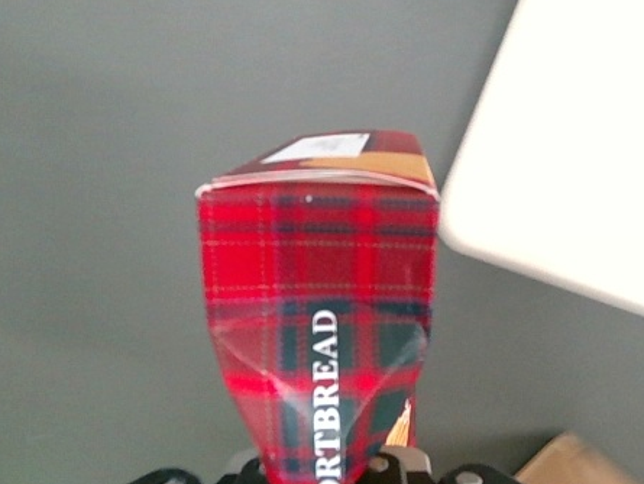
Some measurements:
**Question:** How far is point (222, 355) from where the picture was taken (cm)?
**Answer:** 9.5

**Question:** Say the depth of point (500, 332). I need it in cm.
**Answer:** 48.5

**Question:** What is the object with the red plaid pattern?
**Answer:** A box of shortbread

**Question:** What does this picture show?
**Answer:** It shows a gripper's view of a dented, plaid-patterned package against a grey background, with a white object off to the right.

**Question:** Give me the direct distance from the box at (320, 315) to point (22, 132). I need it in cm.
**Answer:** 45.9

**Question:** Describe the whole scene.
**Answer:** A red tartan shortbread box, dented along its side, is held at the bottom of the view by what looks like a dark gripper. Behind it is a plain grey surface, with a white, round-cornered object at the upper right. Part of a brown, cardboard-like object shows in the lower right corner.

